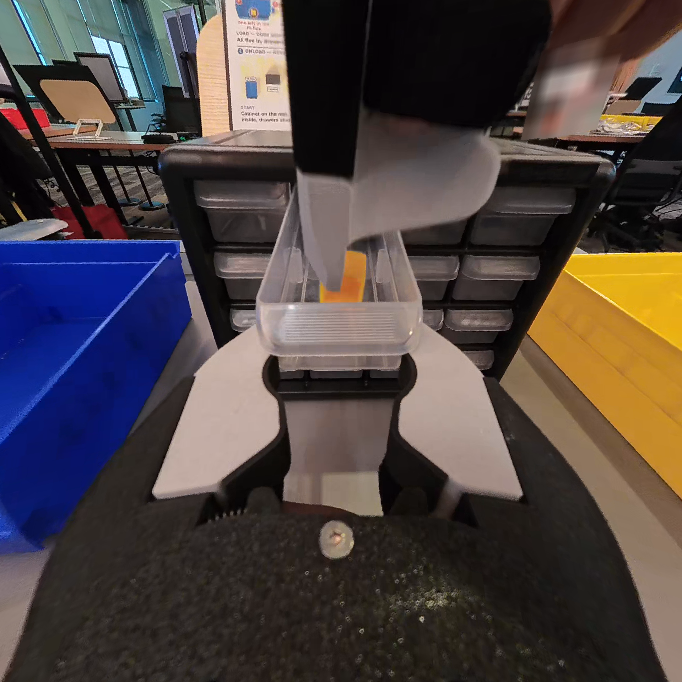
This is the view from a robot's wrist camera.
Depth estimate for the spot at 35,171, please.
~0.962 m
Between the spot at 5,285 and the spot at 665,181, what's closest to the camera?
The spot at 5,285
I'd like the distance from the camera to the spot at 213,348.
~0.352 m
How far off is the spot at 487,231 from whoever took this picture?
~0.198 m
